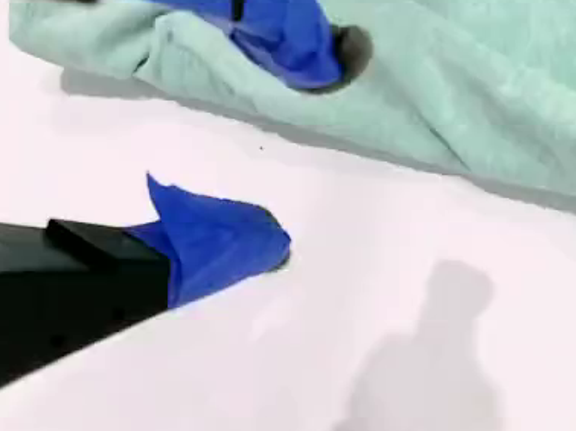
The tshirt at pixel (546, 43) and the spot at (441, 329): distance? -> It comes to 7.4 cm.
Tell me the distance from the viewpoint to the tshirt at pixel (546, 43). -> 14.4 cm.
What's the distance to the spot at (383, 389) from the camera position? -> Roughly 15.8 cm.
